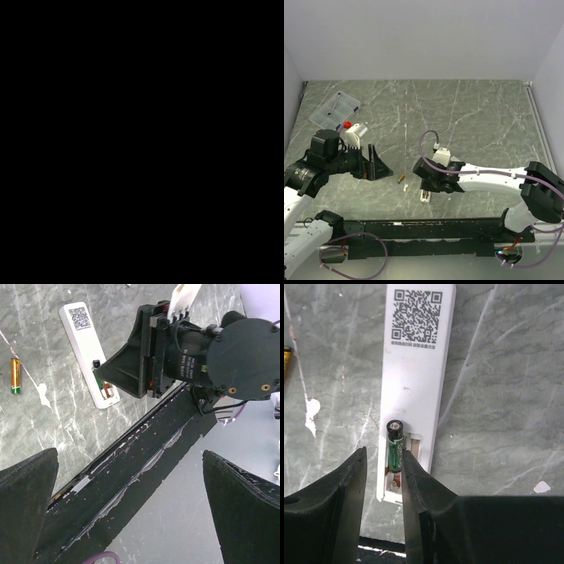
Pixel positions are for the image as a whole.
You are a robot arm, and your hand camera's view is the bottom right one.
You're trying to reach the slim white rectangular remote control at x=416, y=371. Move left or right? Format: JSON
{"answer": "right"}
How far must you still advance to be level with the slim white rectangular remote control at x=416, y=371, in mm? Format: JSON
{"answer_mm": 33}
